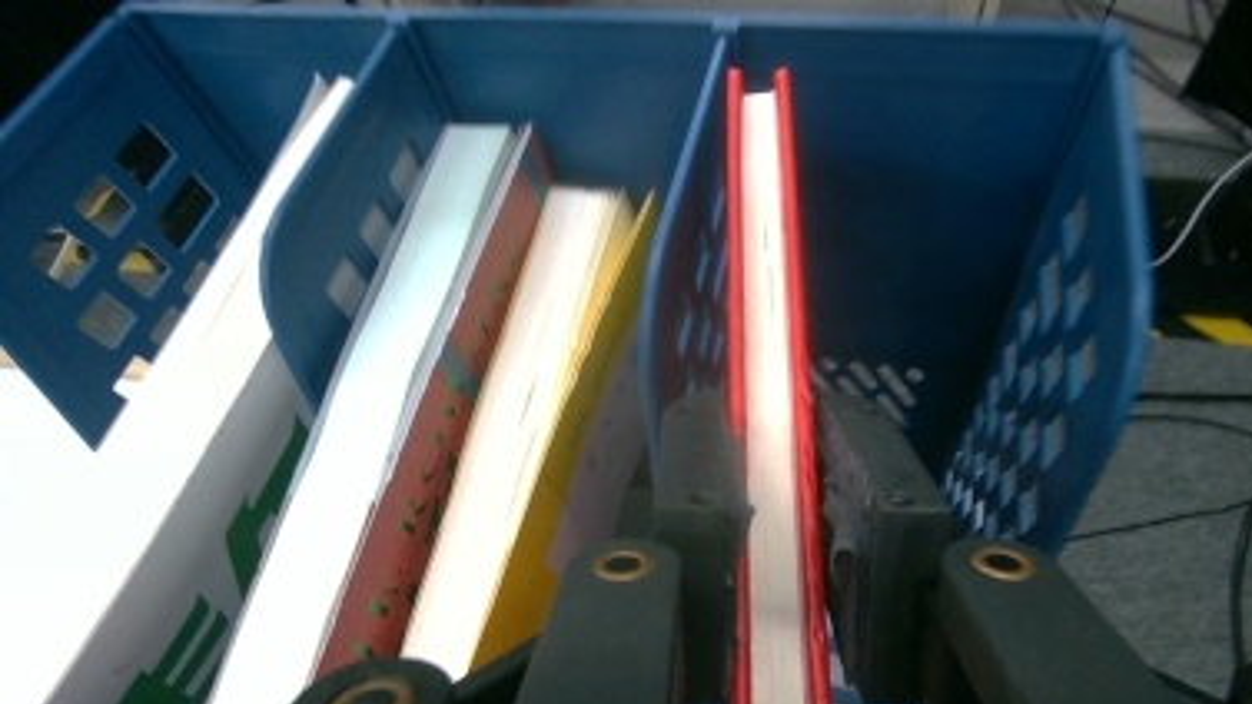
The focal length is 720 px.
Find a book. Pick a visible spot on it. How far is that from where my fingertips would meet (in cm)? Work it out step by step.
Where the fingertips would meet: pixel (760, 441), depth ≈ 11.2 cm
Book: pixel (489, 582), depth ≈ 15.3 cm
Ahead = object depth - fingertip depth = 15.3 - 11.2 = 4.1 cm
Right of the fingertips ≈ -5.4 cm
Down from the fingertips ≈ 3.3 cm
Distance = √(ahead² + right² + down²) = √(4.1² + (-5.4)² + 3.3²) = 7.5 cm
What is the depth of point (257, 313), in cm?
15.4
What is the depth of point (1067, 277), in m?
0.160
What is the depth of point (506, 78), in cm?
18.4
